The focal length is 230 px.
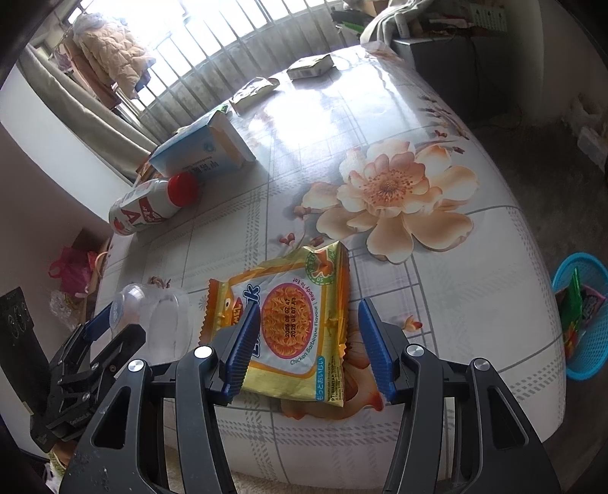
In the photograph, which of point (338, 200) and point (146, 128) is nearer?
point (338, 200)

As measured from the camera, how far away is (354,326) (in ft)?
0.517

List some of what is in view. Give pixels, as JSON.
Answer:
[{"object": "blue basket", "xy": [581, 323]}, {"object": "yellow noodle packet", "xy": [288, 323]}]

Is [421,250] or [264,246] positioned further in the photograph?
[264,246]

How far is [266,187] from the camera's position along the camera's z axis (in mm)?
267

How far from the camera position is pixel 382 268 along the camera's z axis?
170mm

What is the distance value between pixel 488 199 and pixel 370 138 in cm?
14.1

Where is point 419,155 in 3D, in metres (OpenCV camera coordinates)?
(0.107, -0.092, 0.197)

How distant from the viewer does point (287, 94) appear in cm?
37.6

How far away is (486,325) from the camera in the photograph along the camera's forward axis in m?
0.119

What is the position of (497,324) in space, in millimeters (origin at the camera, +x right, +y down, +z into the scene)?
(128, 51, 115)

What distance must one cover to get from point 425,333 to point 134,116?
254.3 cm

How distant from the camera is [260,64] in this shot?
1441 mm

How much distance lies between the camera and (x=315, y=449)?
127 mm

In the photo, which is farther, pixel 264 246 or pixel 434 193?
pixel 264 246

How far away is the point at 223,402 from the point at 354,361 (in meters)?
0.102

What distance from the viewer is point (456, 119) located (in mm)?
207

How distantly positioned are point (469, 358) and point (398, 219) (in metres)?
0.121
